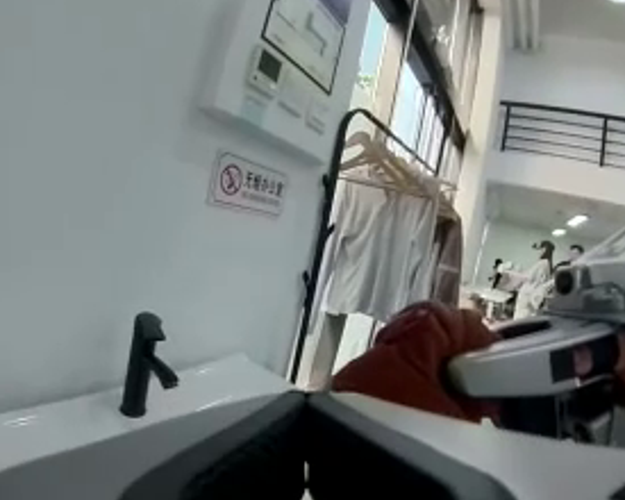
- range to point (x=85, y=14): 14.8 inches
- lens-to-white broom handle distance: white broom handle not found
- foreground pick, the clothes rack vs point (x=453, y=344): point (x=453, y=344)
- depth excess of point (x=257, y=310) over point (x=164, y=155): 12.8 inches
